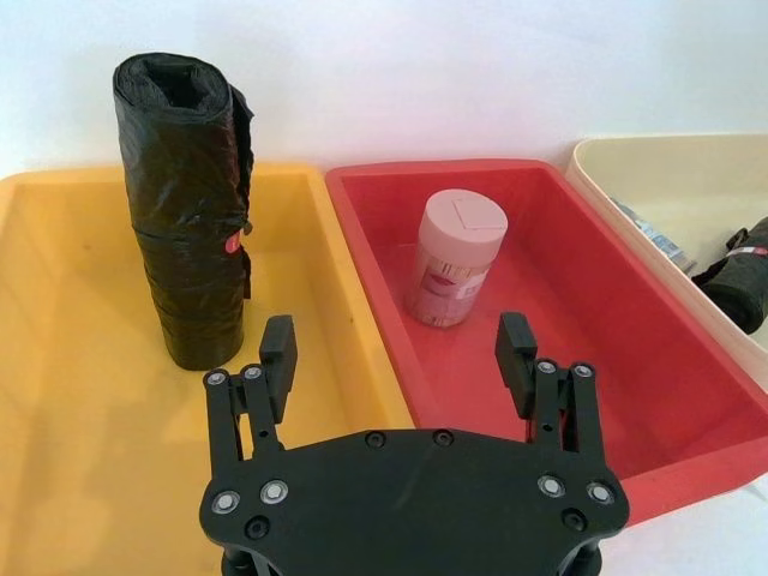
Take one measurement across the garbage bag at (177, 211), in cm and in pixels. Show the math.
Physical span ≈ 4.9 cm
Edge pixels: (131, 217), (248, 203)
Span in the image = √((248 - 131)² + (217 - 203)²) = 118 px
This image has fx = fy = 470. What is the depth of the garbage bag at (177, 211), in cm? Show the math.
Distance from the camera = focal length × physical span / span in the image = 470 × 4.9 / 118 = 19.5 cm
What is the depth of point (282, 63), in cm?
26.7
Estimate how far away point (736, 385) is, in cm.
25.3
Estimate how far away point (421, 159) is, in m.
0.349
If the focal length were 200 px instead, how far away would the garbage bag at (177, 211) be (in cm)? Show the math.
Distance from the camera = focal length × physical span / span in the image = 200 × 4.9 / 118 = 8.3 cm
